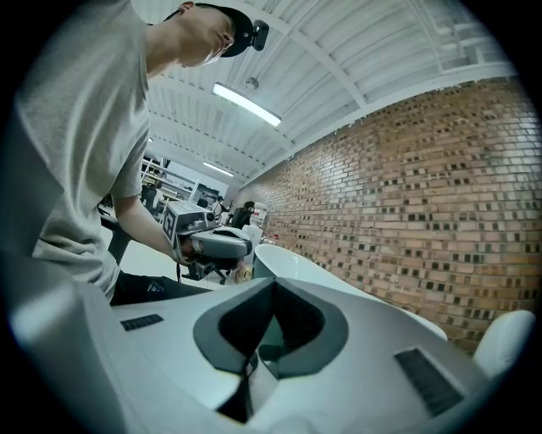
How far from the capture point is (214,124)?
269.5 cm

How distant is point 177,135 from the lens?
3374 millimetres

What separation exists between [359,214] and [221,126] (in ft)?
11.566

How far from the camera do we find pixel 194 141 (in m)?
3.626

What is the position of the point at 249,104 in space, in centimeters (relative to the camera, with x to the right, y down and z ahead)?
(-32.7, -162.8, 151.0)

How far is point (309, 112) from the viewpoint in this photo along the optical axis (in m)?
1.807

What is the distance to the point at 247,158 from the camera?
3849 mm

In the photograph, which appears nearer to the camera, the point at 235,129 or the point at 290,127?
the point at 290,127

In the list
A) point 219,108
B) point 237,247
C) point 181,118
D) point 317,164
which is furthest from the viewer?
point 181,118

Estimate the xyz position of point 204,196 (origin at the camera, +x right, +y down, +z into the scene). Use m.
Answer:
(-2.825, -0.831, 4.984)

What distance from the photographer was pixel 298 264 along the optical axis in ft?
3.481

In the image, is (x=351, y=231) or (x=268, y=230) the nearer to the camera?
(x=351, y=231)

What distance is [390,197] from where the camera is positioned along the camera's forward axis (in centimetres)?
77.2

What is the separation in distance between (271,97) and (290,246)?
240.3 cm

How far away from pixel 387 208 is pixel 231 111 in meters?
3.097

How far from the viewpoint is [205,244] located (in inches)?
7.47

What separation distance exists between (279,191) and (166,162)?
5615 millimetres

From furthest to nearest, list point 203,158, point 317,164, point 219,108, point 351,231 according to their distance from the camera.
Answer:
point 203,158
point 219,108
point 317,164
point 351,231

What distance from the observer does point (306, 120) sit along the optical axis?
78.81 inches

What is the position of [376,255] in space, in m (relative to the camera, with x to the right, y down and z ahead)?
(0.756, 0.286, 0.752)

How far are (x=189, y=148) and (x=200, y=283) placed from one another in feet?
16.401

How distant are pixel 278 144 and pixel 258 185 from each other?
1256mm

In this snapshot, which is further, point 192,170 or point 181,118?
point 192,170
